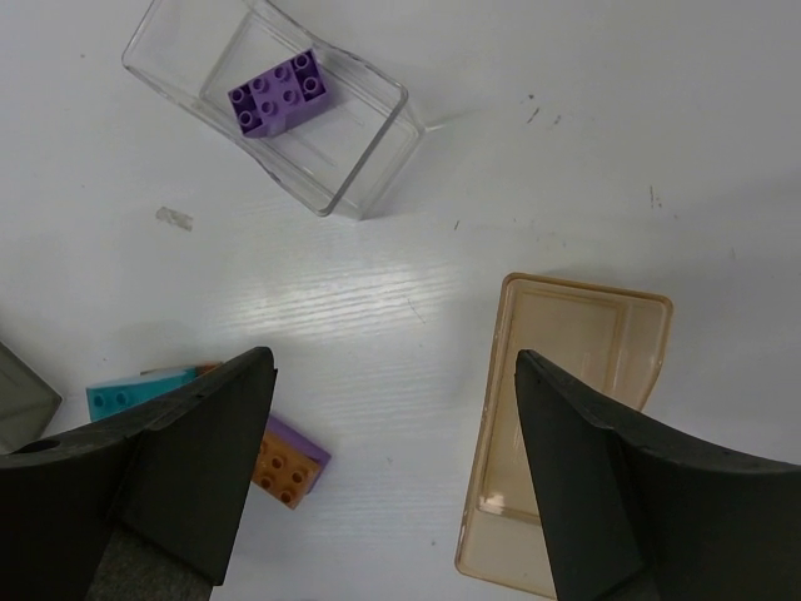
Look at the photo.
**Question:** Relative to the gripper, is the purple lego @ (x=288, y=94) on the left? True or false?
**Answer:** True

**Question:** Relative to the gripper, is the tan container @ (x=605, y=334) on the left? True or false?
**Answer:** False

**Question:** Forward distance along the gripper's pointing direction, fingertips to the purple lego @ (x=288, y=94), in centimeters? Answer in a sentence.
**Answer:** Counting only the direction the gripper points, the purple lego @ (x=288, y=94) is ahead of the jaw tips by 21.4 centimeters.

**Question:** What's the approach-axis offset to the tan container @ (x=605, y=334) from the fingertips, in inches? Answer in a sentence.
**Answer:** Looking down the gripper's axis, the fingertips are behind the tan container @ (x=605, y=334) by 3.6 inches.

